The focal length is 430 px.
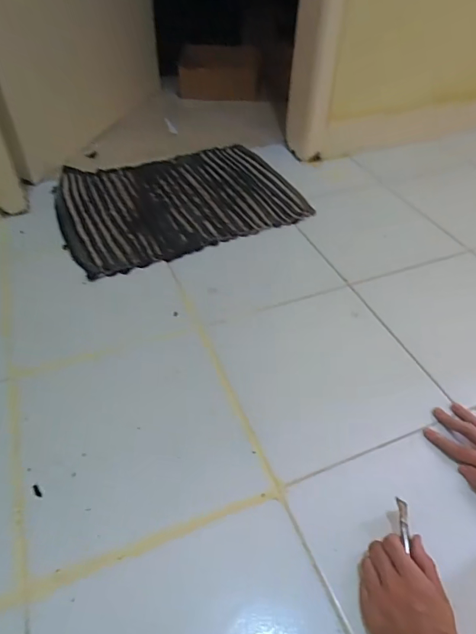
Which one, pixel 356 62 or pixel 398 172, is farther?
pixel 398 172

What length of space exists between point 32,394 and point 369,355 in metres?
0.505

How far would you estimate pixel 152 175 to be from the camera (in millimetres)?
1071

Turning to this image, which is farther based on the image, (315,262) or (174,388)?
(315,262)

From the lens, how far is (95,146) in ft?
3.661

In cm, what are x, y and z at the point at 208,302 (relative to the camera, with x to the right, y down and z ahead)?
(-5.2, -2.5, 75.7)

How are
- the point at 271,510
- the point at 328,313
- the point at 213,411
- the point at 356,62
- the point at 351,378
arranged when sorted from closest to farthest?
the point at 271,510, the point at 213,411, the point at 351,378, the point at 328,313, the point at 356,62

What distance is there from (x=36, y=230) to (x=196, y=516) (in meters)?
0.681

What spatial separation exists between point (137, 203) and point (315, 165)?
458 mm

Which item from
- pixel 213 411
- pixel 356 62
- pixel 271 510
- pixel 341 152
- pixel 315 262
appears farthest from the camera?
pixel 341 152

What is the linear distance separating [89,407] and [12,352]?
167mm

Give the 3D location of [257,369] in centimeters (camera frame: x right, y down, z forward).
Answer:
(3.0, 8.2, 66.9)

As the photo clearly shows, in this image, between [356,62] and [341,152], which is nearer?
[356,62]

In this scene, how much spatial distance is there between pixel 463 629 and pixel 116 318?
0.613m

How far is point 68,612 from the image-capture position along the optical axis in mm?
442

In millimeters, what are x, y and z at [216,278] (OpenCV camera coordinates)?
(-39, -72, 806)

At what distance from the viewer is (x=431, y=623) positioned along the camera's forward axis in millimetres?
404

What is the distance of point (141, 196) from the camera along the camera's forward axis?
3.286 ft

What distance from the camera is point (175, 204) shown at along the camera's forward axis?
0.978 meters

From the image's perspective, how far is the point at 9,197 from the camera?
932 mm

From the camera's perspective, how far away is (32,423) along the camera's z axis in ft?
1.891

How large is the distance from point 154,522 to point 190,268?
0.456 meters

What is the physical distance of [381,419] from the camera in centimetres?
63.0
